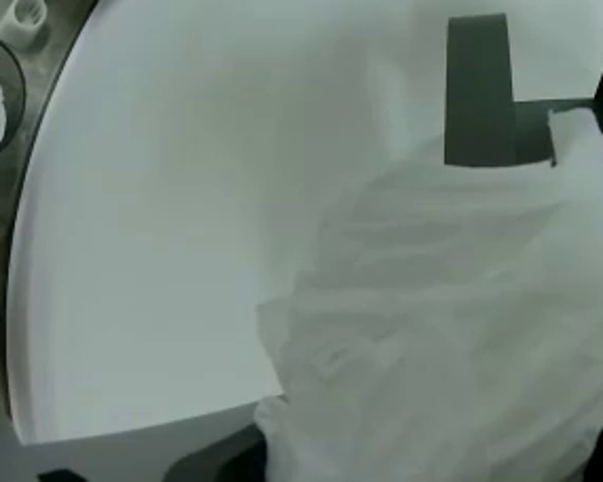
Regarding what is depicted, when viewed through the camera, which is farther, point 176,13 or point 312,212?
point 176,13

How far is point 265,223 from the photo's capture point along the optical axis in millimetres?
251

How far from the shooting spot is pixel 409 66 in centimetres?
20.5

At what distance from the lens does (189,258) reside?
11.56 inches

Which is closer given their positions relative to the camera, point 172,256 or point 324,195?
point 324,195

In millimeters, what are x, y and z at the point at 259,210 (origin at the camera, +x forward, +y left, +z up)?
(256, 32, 23)

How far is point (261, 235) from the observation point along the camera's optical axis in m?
0.252

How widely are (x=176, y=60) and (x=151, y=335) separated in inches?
10.82

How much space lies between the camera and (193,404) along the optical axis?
10.91 inches

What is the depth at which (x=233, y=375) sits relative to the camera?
0.252m

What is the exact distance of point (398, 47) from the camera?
0.212 metres

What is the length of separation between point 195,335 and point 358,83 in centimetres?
23.8

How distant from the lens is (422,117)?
0.195 metres

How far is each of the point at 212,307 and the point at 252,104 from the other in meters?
0.168

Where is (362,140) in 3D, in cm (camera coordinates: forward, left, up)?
(21.7, -3.9, 7.0)

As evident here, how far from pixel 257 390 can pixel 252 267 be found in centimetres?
9.0

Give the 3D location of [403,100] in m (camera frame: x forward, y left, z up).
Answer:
(0.204, -0.064, 0.099)

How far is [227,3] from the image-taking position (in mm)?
315

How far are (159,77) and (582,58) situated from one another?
0.403 m

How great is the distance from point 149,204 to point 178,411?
19.1 cm
